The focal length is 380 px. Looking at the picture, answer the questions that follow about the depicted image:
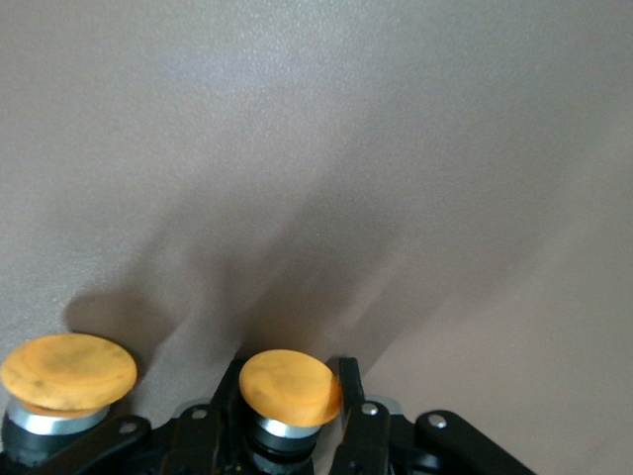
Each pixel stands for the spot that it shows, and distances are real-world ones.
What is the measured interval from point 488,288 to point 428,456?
0.274ft

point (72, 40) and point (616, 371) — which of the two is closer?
point (72, 40)

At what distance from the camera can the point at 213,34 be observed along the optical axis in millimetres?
125

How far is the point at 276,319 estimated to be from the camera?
15.1cm

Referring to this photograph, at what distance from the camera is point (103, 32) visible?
120 millimetres

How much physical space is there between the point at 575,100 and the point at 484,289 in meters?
0.084

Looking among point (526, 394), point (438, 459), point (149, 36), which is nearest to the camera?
point (438, 459)

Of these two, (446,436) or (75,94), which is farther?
(75,94)

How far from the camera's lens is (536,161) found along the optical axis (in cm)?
15.4

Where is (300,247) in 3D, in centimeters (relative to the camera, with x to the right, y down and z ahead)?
(-0.7, 0.3, 14.6)

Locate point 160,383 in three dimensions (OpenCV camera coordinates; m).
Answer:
(-0.062, 0.057, 0.149)

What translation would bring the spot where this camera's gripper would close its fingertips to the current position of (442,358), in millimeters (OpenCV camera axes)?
(65, -7, 4)

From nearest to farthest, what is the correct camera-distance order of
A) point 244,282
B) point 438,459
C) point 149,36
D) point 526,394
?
point 438,459, point 149,36, point 244,282, point 526,394

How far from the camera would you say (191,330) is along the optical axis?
147 mm

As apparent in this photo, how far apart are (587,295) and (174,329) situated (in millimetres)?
179

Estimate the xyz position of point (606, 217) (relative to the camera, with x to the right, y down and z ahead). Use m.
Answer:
(0.125, -0.010, 0.165)

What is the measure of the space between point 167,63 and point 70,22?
3.0 cm

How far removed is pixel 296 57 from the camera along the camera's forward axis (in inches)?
5.15

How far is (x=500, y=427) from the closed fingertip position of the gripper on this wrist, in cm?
10.4

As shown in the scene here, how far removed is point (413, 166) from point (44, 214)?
13.2 centimetres

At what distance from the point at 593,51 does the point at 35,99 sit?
0.659 ft

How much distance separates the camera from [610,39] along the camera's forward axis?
0.147 meters

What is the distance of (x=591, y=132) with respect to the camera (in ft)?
0.507

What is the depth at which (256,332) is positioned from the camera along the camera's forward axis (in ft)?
0.495

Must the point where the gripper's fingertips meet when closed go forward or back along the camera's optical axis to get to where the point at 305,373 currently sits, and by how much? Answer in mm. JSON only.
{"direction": "back", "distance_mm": 26}

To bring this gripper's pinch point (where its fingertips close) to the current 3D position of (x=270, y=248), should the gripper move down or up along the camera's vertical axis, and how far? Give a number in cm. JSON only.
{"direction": "up", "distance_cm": 5.6}
